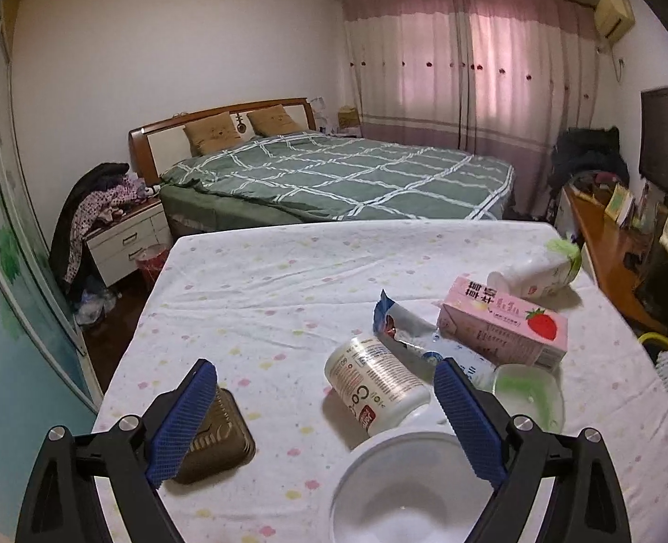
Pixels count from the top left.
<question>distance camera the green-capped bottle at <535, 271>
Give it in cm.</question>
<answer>26.0</answer>
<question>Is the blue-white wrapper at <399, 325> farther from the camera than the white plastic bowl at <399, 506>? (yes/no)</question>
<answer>yes</answer>
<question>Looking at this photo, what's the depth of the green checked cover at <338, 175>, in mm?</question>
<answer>1424</answer>
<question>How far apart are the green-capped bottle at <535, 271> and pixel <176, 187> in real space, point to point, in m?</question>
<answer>1.963</answer>
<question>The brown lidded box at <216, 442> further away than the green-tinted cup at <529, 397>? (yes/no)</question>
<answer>yes</answer>
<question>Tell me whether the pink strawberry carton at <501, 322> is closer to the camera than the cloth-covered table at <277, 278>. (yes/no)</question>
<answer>yes</answer>
